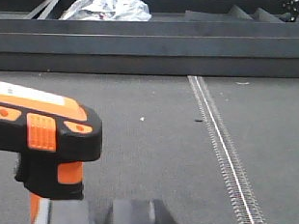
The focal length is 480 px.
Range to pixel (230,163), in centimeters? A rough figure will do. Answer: 64 cm
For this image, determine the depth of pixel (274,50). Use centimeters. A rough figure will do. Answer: 94 cm
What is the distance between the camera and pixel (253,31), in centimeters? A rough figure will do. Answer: 120 cm
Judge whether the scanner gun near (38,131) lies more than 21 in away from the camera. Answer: no
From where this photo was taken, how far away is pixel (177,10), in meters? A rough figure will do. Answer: 1.99 m
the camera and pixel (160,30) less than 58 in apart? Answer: yes
